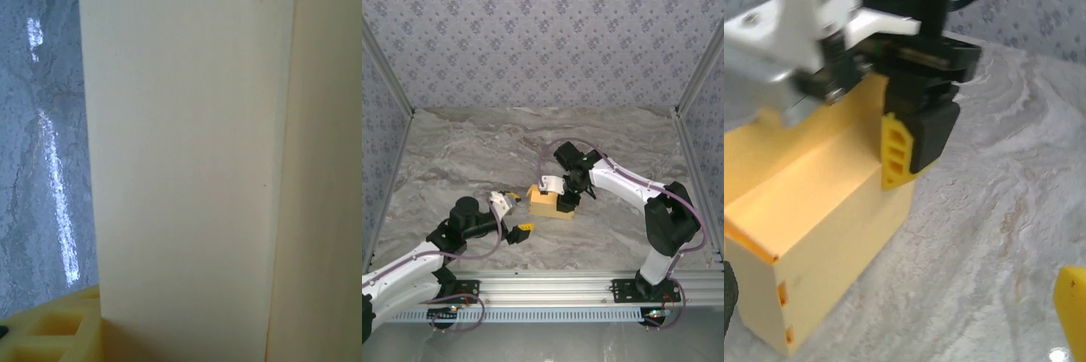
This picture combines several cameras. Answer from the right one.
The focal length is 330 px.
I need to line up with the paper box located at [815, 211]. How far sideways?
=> 3.8 cm left.
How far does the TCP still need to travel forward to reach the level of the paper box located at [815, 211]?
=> About 6.9 cm, forward only.
